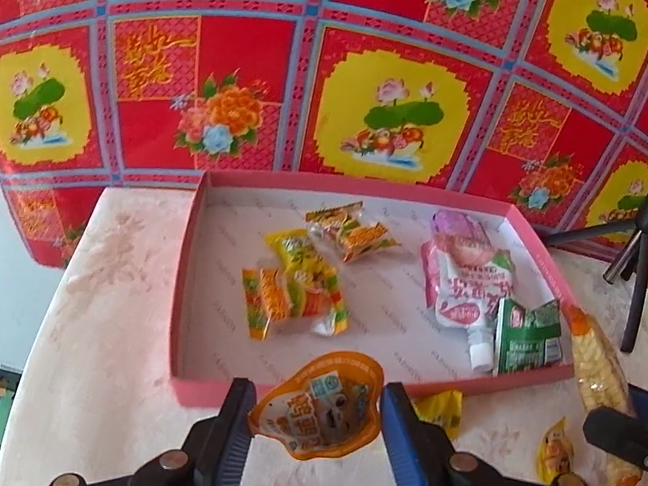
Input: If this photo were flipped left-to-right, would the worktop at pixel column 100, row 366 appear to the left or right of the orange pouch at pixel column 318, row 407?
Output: Right
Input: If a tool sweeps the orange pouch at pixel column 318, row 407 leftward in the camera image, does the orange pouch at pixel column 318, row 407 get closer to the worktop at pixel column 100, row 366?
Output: Yes
